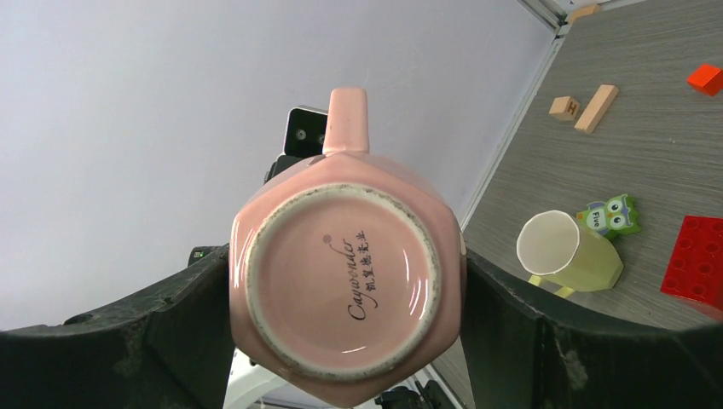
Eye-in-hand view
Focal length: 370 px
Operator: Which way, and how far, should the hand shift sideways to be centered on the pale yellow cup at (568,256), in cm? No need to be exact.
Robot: Right 26 cm
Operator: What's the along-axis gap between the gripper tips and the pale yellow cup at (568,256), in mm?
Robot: 159 mm
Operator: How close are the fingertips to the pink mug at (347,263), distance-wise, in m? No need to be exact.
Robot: 0.05 m
